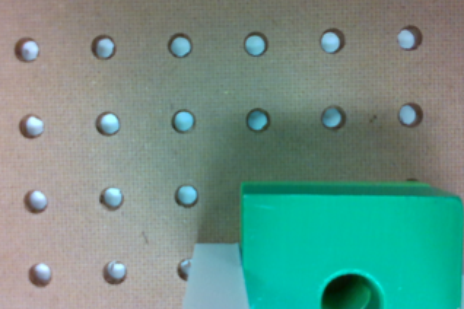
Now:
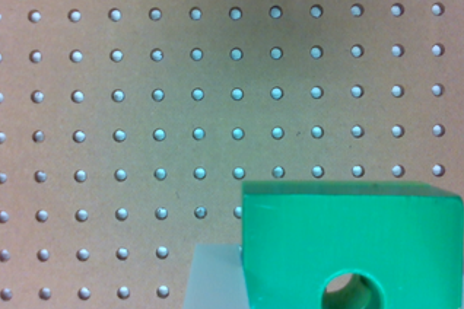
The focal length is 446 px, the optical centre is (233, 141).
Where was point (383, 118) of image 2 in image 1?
out of view
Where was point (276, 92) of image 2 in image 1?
[330, 40]
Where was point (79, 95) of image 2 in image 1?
out of view
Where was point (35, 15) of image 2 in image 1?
out of view
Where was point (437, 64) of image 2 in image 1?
out of view
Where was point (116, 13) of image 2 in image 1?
out of view
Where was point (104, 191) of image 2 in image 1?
[6, 232]
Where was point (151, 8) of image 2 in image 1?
out of view
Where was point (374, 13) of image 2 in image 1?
out of view
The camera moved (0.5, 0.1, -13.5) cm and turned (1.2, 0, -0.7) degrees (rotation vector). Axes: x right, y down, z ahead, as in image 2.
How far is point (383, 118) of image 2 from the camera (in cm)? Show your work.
Same point in image 1: out of view, so can't triangulate
Estimated depth ≈ 28.5 cm
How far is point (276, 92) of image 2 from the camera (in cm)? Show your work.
Same point in image 1: (330, 40)
Lens distortion: small
Corrected for the turn = (330, 40) rotated by (-1.2, 0, 0.7) degrees = (331, 51)
Shift in x = 331 - 276 = 55 px
Pixels from centre = 331 - 233 = 98 px
Depth = (focal length * move right - pixels from centre * move ahead) / shift = (446 * 0.5 - 98 * (-13.5)) / 55 = (223 - (-1323)) / 55 = 1546 / 55 = 28.1 cm
